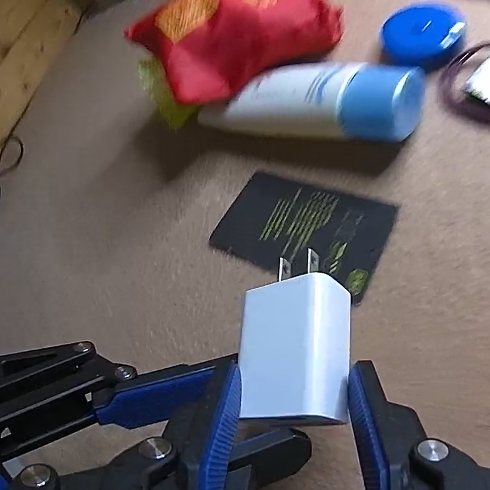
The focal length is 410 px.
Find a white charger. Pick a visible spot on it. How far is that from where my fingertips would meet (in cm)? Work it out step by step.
Where the fingertips would meet: pixel (295, 379), depth ≈ 12.9 cm
White charger: pixel (296, 321), depth ≈ 11.0 cm
Ahead = object depth − fingertip depth = 11.0 − 12.9 = -1.9 cm
Right of the fingertips ≈ 0.0 cm
Down from the fingertips ≈ -2.2 cm
Straight-line distance = √(ahead² + right² + down²) = √((-1.9)² + 0.0² + (-2.2)²) = 2.9 cm
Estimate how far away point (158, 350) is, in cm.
22.2
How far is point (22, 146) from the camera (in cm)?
47.0
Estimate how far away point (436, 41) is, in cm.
18.3
